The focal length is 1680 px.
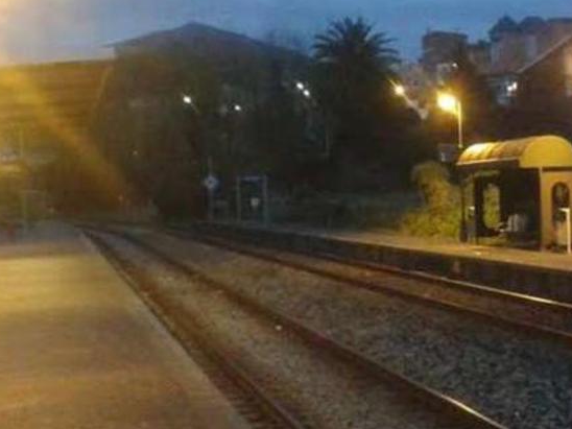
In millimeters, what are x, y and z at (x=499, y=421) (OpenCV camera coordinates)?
(1766, 1714, 13852)

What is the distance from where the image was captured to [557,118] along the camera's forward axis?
78.0 m

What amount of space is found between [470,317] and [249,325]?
3.30 metres

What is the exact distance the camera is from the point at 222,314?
27.4 m

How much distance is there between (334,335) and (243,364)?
12.4ft

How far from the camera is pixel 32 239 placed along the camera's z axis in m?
65.8

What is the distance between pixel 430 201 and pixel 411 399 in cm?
3732

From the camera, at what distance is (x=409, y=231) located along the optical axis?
182ft

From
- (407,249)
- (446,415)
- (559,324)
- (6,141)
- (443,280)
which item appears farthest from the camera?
(6,141)

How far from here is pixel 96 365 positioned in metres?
18.4

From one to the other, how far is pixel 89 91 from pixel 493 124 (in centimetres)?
4779

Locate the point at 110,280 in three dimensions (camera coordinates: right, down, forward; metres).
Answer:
(-3.75, 1.41, 36.39)

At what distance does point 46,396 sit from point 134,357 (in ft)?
11.7

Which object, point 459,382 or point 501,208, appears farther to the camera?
point 501,208

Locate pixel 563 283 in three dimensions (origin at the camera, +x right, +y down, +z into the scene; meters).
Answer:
(4.93, 1.23, 29.69)

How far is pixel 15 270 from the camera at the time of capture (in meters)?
41.3

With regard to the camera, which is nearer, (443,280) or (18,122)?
(443,280)

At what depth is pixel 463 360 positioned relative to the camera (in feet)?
61.9

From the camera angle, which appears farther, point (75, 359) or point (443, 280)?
point (443, 280)

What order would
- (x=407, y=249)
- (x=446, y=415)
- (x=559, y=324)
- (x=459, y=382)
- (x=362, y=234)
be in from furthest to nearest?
(x=362, y=234) > (x=407, y=249) > (x=559, y=324) > (x=459, y=382) > (x=446, y=415)

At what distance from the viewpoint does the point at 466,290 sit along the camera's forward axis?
30.6 meters

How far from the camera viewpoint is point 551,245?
3884 cm

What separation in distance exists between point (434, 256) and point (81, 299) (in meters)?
12.1
